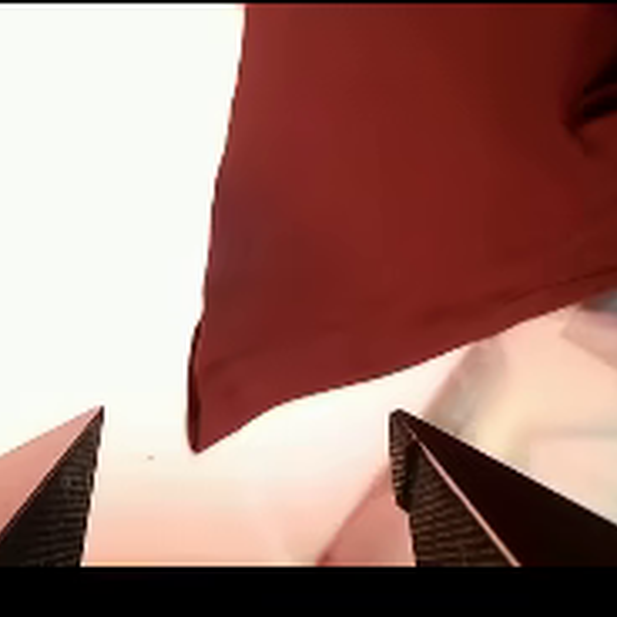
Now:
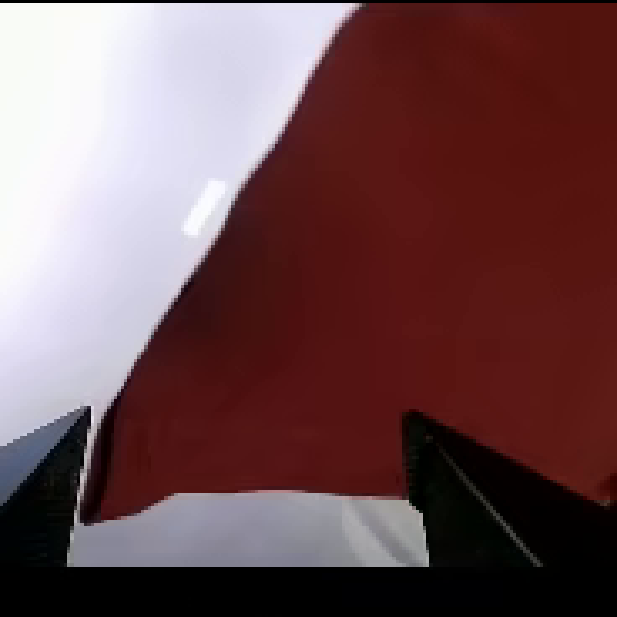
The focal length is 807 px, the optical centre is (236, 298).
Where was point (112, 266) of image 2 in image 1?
out of view
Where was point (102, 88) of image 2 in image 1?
out of view
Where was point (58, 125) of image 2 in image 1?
out of view
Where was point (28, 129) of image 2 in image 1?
out of view
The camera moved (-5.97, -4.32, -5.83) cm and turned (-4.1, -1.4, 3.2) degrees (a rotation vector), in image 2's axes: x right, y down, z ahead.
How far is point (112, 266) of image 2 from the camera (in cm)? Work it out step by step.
Same point in image 1: out of view, so can't triangulate
Depth ≈ 21.2 cm
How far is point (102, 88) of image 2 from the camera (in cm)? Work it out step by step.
Same point in image 1: out of view, so can't triangulate
Depth ≈ 18.5 cm
